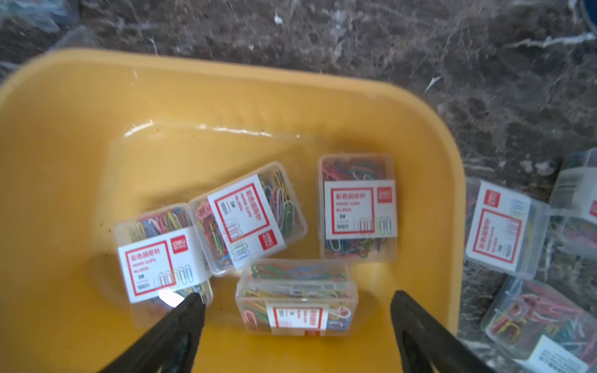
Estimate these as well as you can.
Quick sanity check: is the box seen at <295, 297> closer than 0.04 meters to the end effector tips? Yes.
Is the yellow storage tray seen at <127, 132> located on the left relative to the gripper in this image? Yes.
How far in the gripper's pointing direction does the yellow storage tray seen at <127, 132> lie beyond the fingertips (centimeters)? Around 10.1 centimeters.
